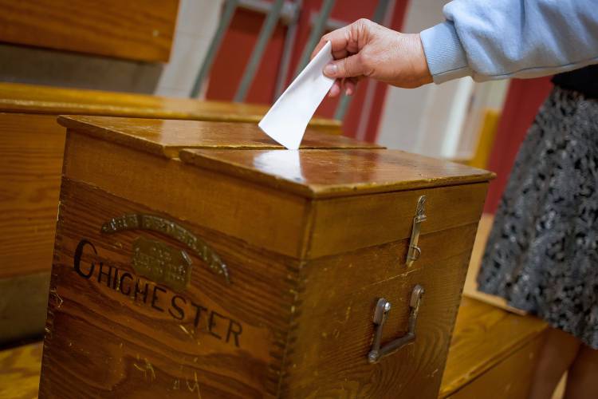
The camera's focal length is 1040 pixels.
Q1. Camera distance of the sleeve cuff in meters?
A1. 1.30

Q2. Please tell me the depth of the ballot box lid @ (192, 135) as seen from the camera. In meters, please.
A2. 1.28

Q3. Between the spot at (249, 215) and the spot at (434, 37), which is further from where the shot was taken?
A3. spot at (434, 37)

Q4. Please estimate how far the sleeve cuff @ (444, 53) lies from the spot at (336, 286). In meters, please.
A4. 0.34

Q5. What's the depth of the wooden ballot box @ (250, 263) in this frame in meters?
A5. 1.13

